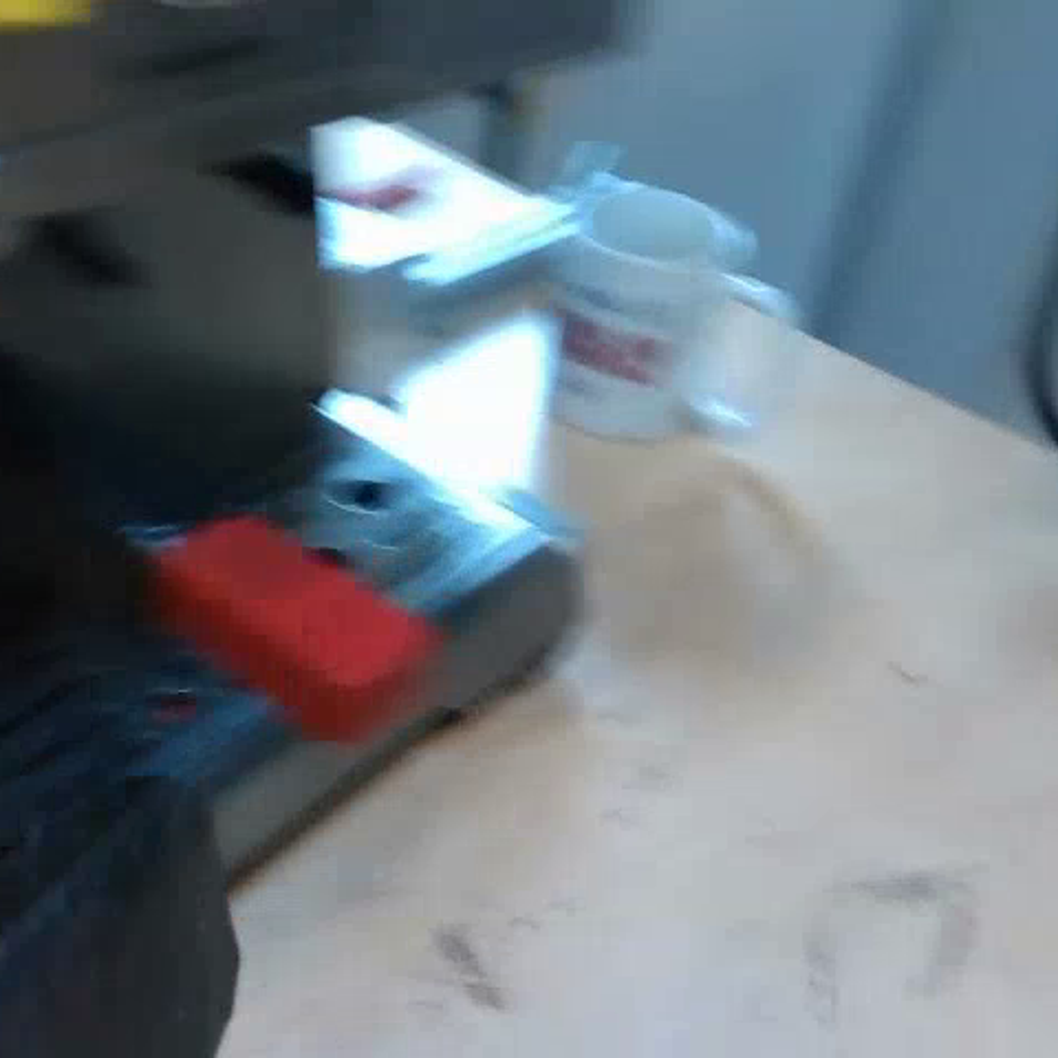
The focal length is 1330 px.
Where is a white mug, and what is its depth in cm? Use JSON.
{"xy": [646, 281], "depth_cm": 59.3}
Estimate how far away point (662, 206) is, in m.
0.66
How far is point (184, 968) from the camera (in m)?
0.11
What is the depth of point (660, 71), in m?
1.48
